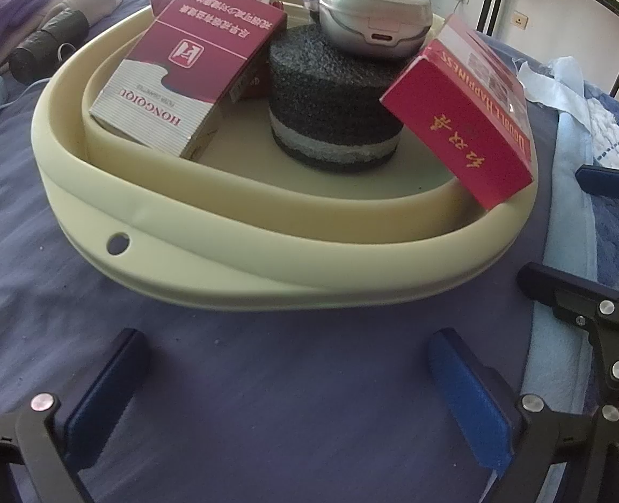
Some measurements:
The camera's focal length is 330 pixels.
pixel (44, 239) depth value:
118 millimetres.
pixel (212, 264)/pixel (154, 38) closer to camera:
Pixel (212, 264).
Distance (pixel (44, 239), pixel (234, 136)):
104 millimetres.
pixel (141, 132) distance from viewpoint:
108 millimetres.
